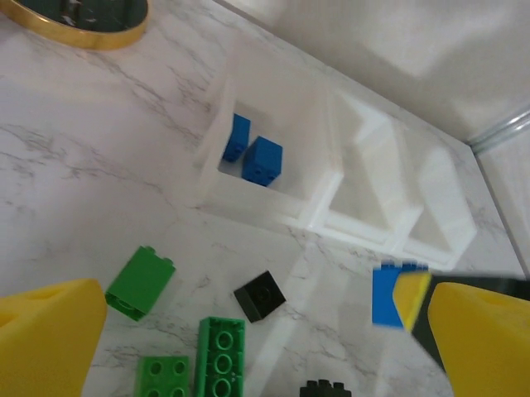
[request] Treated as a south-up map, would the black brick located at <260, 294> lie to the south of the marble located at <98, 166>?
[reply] No.
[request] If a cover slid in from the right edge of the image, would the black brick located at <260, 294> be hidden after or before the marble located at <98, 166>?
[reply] Before.
